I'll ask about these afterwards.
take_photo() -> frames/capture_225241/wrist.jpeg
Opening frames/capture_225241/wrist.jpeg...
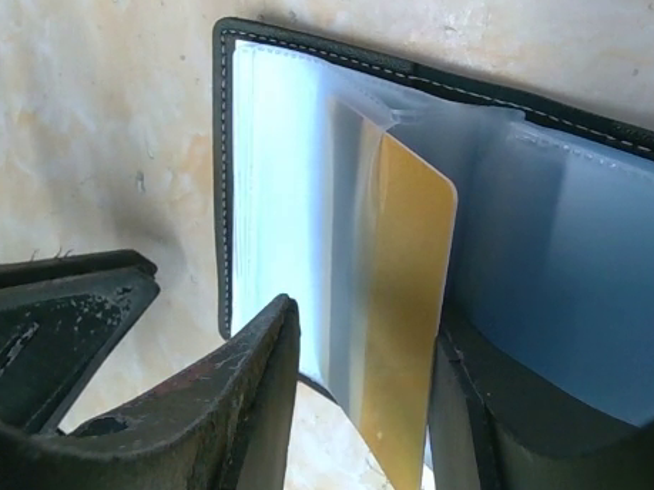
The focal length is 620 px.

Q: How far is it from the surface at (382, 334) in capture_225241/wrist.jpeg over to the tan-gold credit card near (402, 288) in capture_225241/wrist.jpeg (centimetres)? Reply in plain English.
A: The actual distance between the surface at (382, 334) in capture_225241/wrist.jpeg and the tan-gold credit card near (402, 288) in capture_225241/wrist.jpeg is close to 1.6 cm.
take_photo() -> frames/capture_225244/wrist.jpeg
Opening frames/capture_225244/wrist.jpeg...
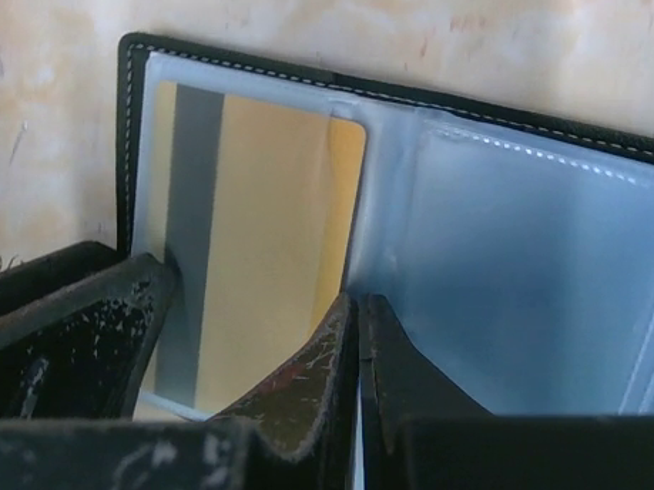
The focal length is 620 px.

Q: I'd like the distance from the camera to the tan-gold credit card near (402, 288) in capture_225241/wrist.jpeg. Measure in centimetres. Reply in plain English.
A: The estimated depth of the tan-gold credit card near (402, 288) in capture_225241/wrist.jpeg from the camera is 12.8 cm.
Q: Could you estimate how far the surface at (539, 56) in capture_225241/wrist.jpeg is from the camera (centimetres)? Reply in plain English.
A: The distance between the lens and the surface at (539, 56) in capture_225241/wrist.jpeg is 11.6 cm.
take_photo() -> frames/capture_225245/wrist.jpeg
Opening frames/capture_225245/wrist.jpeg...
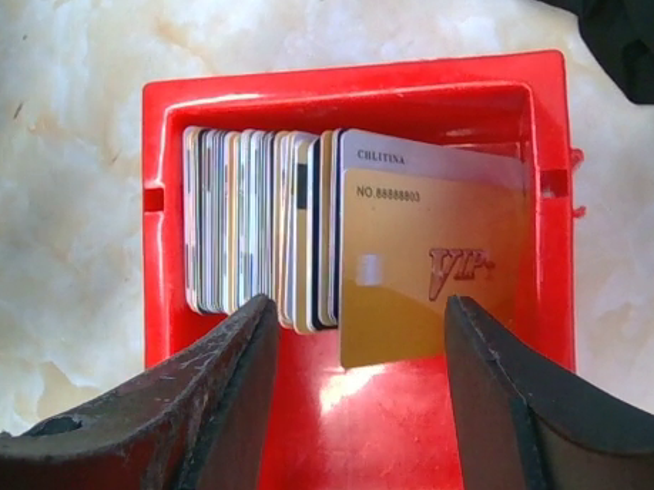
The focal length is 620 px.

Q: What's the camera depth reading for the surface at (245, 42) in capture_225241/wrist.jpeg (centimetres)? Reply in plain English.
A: Seen from the camera, the surface at (245, 42) in capture_225241/wrist.jpeg lies at a depth of 15.9 cm.
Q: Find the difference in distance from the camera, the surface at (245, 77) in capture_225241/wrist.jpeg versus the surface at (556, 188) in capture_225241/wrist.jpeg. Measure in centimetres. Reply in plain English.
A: The depth of the surface at (245, 77) in capture_225241/wrist.jpeg exceeds that of the surface at (556, 188) in capture_225241/wrist.jpeg by 4.3 cm.
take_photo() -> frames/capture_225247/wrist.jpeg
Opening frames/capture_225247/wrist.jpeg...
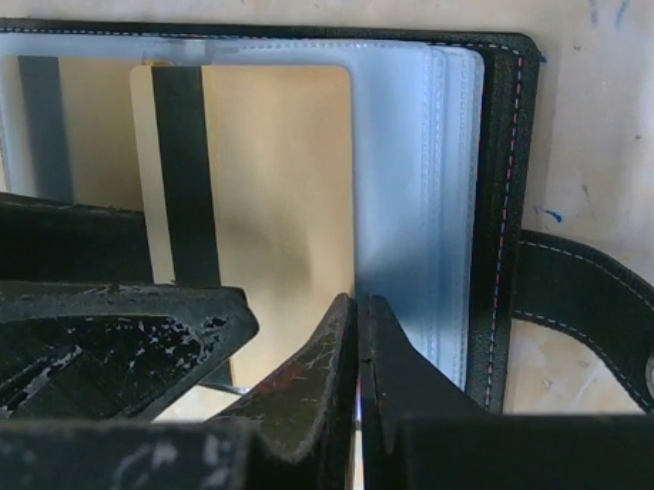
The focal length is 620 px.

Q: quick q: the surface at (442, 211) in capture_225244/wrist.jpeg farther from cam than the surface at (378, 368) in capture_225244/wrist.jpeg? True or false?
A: True
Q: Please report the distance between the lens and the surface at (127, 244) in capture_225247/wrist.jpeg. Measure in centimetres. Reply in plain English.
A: Looking through the camera, the surface at (127, 244) in capture_225247/wrist.jpeg is about 16.4 cm away.
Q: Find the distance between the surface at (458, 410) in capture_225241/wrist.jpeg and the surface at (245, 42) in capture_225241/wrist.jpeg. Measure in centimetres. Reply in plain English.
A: The surface at (458, 410) in capture_225241/wrist.jpeg and the surface at (245, 42) in capture_225241/wrist.jpeg sit about 11.0 cm from each other.
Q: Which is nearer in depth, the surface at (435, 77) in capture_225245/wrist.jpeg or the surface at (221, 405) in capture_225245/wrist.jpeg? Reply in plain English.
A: Measured from the camera, the closer of the surface at (435, 77) in capture_225245/wrist.jpeg and the surface at (221, 405) in capture_225245/wrist.jpeg is the surface at (221, 405) in capture_225245/wrist.jpeg.
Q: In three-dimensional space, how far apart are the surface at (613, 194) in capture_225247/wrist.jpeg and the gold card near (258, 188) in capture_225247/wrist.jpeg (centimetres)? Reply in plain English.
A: The direct distance between the surface at (613, 194) in capture_225247/wrist.jpeg and the gold card near (258, 188) in capture_225247/wrist.jpeg works out to 8.1 cm.
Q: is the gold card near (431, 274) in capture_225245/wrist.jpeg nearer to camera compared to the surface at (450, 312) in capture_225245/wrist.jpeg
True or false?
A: False
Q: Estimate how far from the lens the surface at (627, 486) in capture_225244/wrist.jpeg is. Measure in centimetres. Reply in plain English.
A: The scene depth at the surface at (627, 486) in capture_225244/wrist.jpeg is 3.1 cm.
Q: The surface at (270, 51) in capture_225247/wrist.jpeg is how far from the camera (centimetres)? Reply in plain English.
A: The surface at (270, 51) in capture_225247/wrist.jpeg sits 14.4 cm from the camera.
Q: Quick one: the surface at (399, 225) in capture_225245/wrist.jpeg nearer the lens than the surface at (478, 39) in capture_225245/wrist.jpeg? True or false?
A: True
